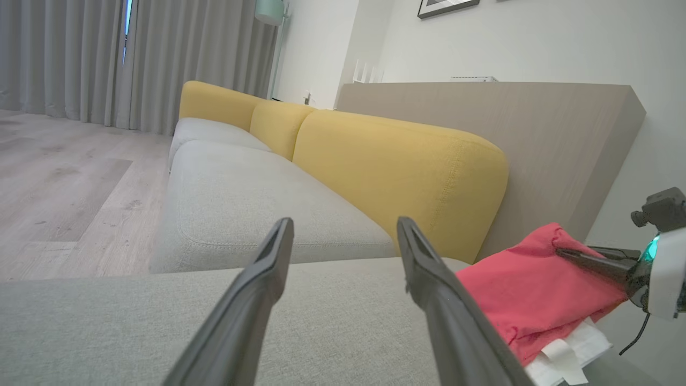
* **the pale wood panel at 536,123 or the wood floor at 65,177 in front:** The pale wood panel
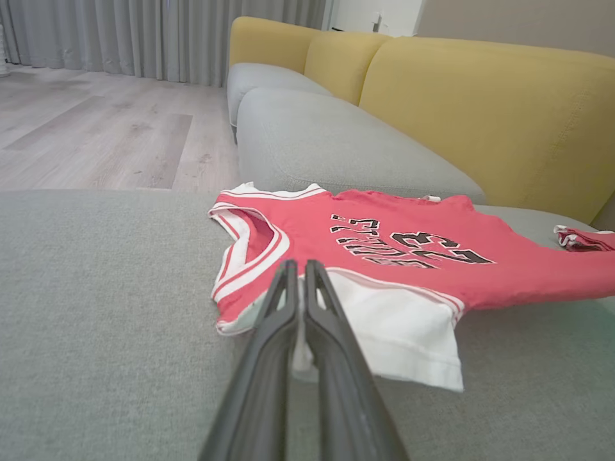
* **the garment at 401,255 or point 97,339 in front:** Point 97,339
